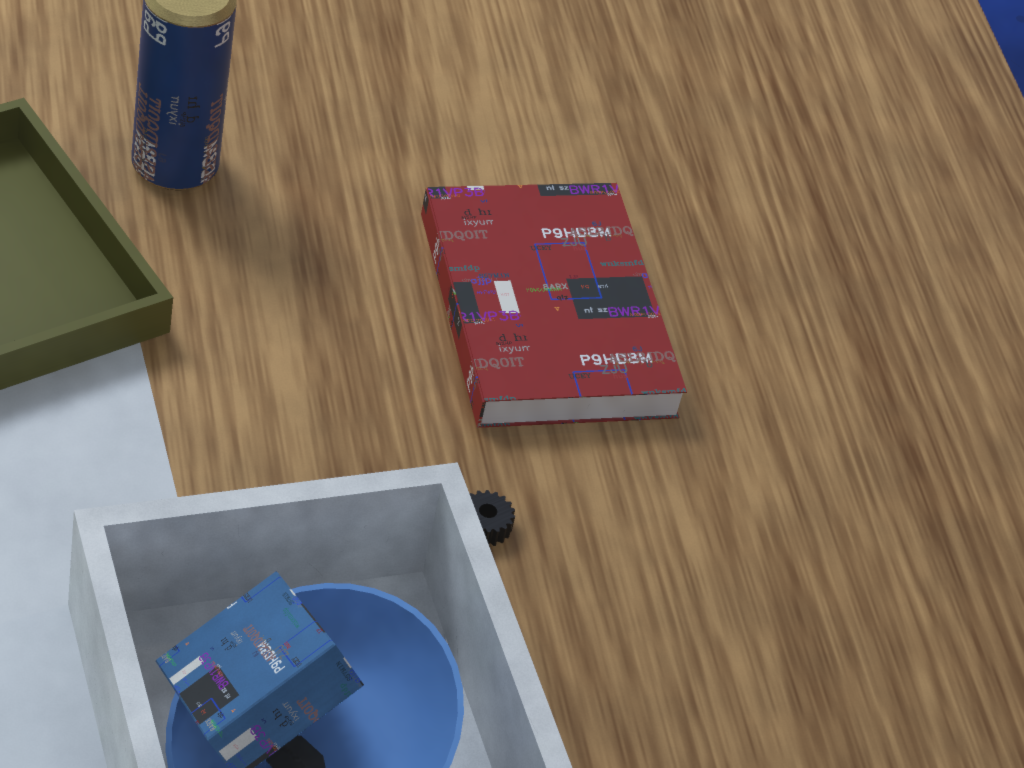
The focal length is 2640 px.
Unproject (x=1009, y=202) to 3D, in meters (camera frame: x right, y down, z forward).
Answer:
(0.321, -0.117, 1.707)

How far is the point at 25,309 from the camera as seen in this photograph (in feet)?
4.908

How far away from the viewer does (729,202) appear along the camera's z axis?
166.3 centimetres

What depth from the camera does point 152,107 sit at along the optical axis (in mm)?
1543

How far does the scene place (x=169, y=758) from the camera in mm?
1267

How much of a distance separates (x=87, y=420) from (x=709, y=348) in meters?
0.372

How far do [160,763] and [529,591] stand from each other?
27.4 cm

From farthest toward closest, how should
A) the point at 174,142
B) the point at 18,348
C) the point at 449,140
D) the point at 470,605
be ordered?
1. the point at 449,140
2. the point at 174,142
3. the point at 18,348
4. the point at 470,605

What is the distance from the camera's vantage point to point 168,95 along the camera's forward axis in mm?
1532

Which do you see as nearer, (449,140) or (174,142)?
(174,142)

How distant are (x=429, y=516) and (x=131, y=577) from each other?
6.19 inches

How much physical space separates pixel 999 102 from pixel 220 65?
0.556 metres

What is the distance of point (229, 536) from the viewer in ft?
4.396

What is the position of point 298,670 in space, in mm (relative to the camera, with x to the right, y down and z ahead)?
(-98, 131, 1209)

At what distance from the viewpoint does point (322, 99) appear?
1.668 m

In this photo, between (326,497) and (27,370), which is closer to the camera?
(326,497)

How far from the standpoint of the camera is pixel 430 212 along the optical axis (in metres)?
1.585
